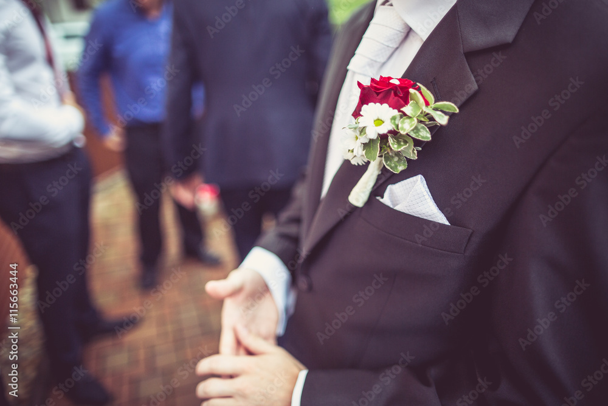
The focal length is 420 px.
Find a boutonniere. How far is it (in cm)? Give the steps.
Position in the image: (390, 128)
Endpoints: (348, 200), (420, 84)
Span in pixels = sqrt((420 - 348)^2 + (200 - 84)^2) = 137 px
True span: about 13.8 cm
Depth = focal length * true span / span in pixels = 420 * 13.8 / 137 = 42.3 cm
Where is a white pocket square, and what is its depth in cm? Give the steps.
Position in the image: (413, 199)
Endpoints: (386, 187), (449, 223)
Span in pixels = sqrt((449 - 386)^2 + (223 - 187)^2) = 73 px
True span: about 7.7 cm
Depth = focal length * true span / span in pixels = 420 * 7.7 / 73 = 44.3 cm
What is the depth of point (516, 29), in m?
0.410
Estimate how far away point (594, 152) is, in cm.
37.6
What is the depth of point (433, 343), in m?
0.491
